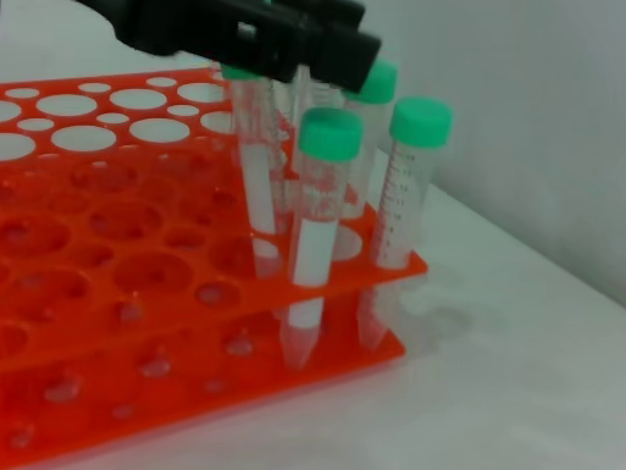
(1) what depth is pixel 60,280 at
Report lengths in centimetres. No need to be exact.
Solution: 28 cm
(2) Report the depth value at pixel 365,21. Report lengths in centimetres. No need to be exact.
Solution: 49 cm
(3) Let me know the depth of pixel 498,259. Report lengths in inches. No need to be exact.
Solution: 16 in
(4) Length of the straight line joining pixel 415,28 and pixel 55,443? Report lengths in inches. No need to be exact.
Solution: 13 in
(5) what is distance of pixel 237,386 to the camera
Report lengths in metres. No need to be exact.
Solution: 0.30 m
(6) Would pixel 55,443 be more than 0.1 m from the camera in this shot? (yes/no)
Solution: yes
